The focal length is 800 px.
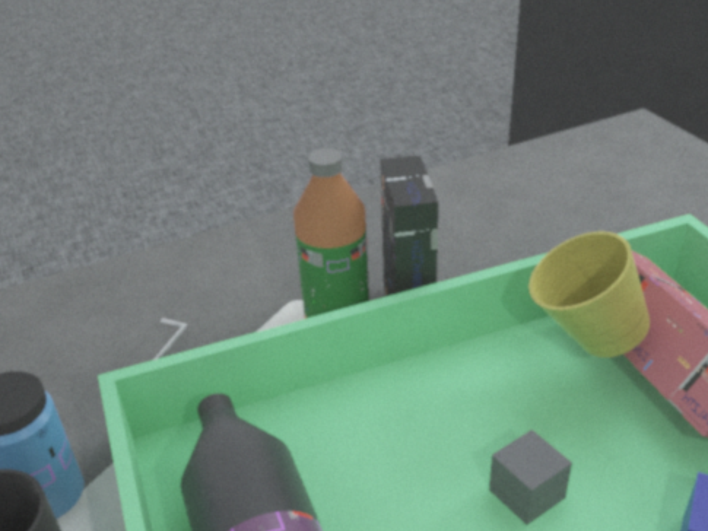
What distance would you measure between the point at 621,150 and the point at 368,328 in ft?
1.79

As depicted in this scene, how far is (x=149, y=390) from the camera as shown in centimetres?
68.6

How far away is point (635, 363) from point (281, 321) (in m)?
0.35

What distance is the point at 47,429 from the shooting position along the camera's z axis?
60.1 cm

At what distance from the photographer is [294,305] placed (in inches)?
33.74

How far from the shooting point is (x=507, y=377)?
0.75 m

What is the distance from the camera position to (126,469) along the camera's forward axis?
59.0 cm

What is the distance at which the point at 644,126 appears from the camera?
45.41 inches

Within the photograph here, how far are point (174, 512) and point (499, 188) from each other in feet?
1.94

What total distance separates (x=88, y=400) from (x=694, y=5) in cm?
137.6

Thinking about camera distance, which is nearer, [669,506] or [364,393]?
[669,506]

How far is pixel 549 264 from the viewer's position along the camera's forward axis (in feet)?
2.33

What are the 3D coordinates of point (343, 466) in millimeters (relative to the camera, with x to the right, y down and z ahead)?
(-9, 170, 674)

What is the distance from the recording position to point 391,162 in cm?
77.1

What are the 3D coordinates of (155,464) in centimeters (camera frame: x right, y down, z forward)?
(-17.0, 17.1, 68.4)

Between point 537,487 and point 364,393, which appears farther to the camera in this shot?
point 364,393
